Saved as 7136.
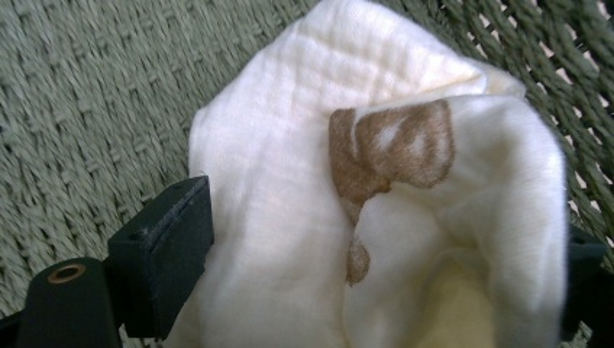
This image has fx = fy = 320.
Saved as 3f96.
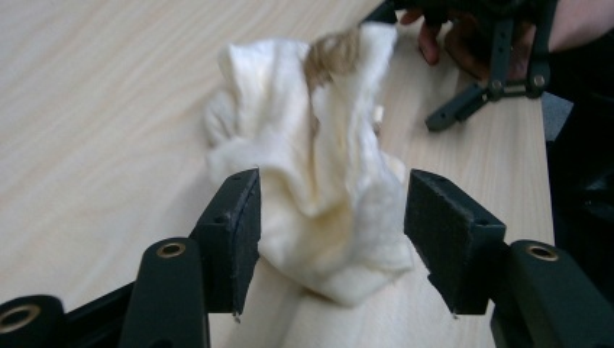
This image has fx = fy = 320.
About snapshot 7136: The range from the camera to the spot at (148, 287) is 0.07 metres.
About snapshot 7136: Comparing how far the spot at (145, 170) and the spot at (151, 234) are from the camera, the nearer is the spot at (151, 234).
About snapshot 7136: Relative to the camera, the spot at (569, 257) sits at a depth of 0.06 metres.
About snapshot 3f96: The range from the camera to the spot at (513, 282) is 0.06 metres.
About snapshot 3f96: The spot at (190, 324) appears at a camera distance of 0.05 metres.
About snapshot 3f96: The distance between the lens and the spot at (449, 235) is 0.08 metres.
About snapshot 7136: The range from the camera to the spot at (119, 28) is 0.15 metres.
